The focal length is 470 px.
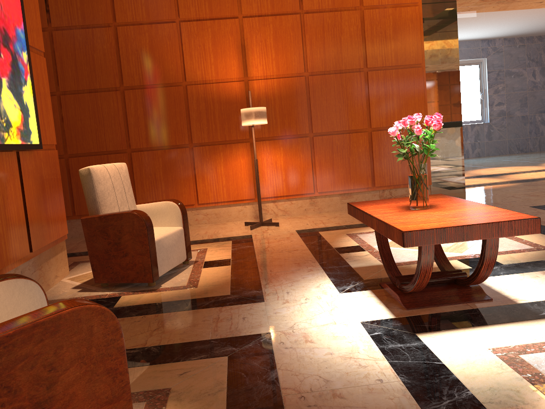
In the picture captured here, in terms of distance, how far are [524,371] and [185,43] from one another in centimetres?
533

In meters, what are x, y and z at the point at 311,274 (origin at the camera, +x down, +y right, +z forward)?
(0.68, 0.29, 3.60)

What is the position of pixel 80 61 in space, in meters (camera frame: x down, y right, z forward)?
(-1.57, -2.44, 5.99)

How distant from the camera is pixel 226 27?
610 cm

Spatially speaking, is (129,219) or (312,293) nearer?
(312,293)

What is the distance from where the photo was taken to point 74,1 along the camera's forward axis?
19.4ft

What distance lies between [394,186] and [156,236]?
378 centimetres

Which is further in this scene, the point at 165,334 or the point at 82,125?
the point at 82,125

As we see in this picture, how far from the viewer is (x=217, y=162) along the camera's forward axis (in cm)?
624

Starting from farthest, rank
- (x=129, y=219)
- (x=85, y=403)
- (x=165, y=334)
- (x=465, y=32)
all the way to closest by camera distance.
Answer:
(x=465, y=32), (x=129, y=219), (x=165, y=334), (x=85, y=403)

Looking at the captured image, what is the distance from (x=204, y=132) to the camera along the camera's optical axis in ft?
20.3

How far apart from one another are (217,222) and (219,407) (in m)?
4.52

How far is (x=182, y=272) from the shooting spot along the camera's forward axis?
3.97m

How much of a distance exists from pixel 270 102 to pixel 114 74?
203 cm

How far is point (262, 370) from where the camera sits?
216cm

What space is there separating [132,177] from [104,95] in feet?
3.65

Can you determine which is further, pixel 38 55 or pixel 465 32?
pixel 465 32

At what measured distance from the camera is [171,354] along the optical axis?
241 cm

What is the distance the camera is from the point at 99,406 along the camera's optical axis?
1458 mm

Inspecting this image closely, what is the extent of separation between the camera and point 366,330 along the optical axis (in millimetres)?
2494

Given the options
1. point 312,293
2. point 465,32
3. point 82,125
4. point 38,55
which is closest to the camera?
point 312,293

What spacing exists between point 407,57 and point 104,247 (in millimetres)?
4657

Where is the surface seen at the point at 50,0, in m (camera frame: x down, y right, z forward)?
(-2.31, -2.78, 5.90)
